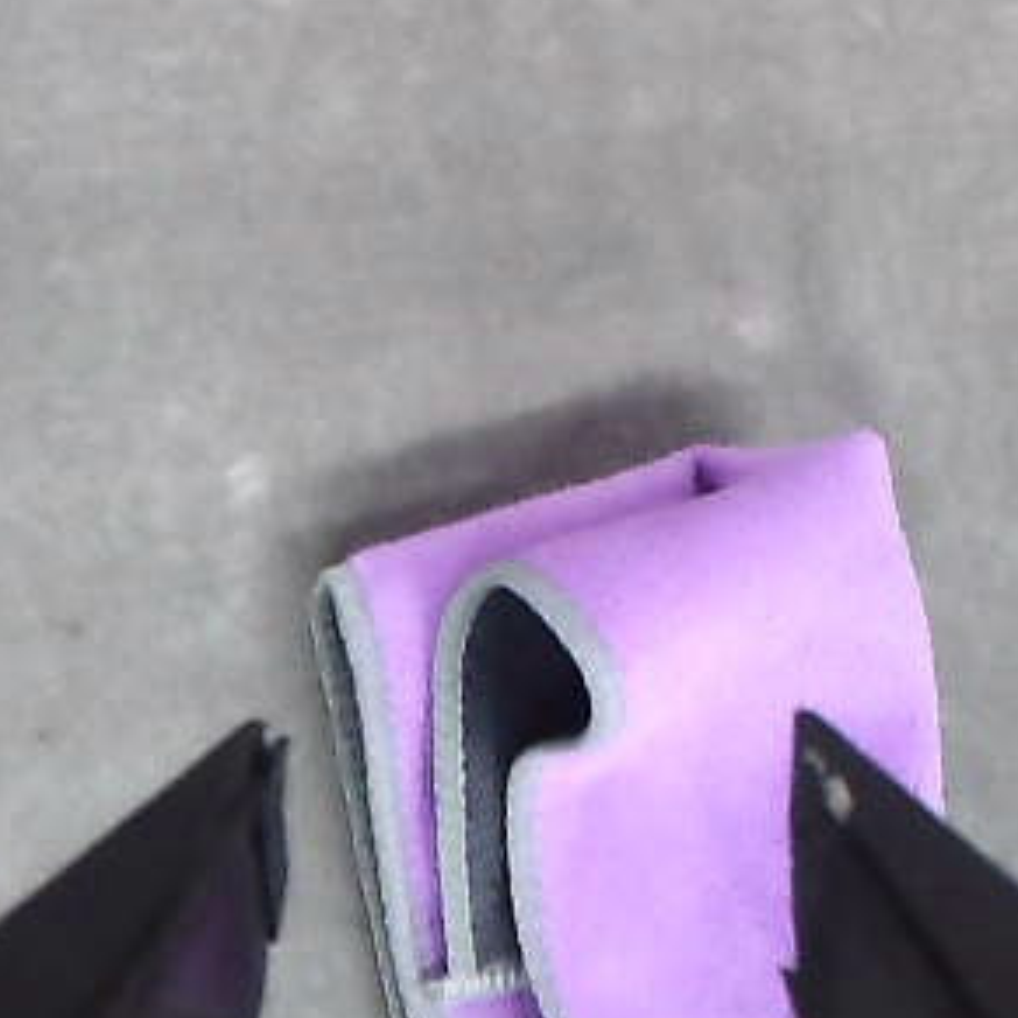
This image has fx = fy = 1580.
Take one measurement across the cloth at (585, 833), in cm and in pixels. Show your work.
Physical size ≈ 12.7 cm
Edges: (361, 883), (938, 755)
Size in the image = √((938 − 361)² + (883 − 755)²) = 591 px
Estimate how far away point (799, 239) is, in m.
0.381
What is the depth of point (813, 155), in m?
0.387
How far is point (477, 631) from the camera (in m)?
0.296
